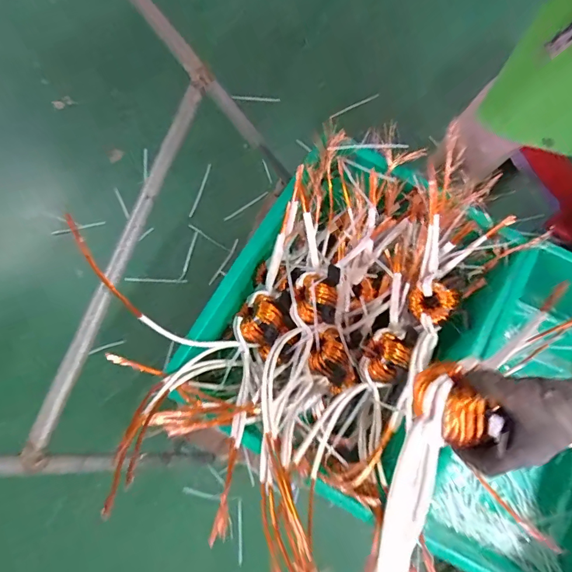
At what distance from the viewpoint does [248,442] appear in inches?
25.58

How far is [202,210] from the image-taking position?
3.777 ft

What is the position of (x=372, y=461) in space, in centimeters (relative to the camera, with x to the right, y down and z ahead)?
(14.0, 28.4, 68.2)

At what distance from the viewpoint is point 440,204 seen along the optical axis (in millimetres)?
709

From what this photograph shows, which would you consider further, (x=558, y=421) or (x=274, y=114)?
(x=274, y=114)

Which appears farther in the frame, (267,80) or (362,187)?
(267,80)

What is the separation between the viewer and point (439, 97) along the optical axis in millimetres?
1349

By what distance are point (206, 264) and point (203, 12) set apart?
76.7cm

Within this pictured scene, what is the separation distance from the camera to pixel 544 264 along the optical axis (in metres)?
0.859

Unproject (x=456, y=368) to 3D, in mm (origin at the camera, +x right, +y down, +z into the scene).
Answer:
(179, 86, 442)

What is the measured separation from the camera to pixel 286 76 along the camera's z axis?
3.988 feet

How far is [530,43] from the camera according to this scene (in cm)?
52.9

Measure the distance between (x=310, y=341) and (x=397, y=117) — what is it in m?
0.915

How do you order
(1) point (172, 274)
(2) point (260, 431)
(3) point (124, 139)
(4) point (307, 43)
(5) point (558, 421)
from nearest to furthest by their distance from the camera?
(5) point (558, 421)
(2) point (260, 431)
(1) point (172, 274)
(4) point (307, 43)
(3) point (124, 139)

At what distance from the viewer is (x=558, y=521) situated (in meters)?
0.820

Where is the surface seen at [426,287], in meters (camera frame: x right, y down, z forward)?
(0.246, 0.003, 0.736)

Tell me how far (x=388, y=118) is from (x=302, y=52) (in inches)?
13.38

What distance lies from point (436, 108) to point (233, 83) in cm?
66.1

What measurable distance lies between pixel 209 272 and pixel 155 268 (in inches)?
5.43

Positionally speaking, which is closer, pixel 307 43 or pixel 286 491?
pixel 286 491

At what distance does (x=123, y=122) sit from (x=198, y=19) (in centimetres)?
37.6

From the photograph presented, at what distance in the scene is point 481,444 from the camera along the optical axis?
40.0 centimetres

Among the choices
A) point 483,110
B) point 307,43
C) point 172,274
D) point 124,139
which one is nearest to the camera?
point 483,110
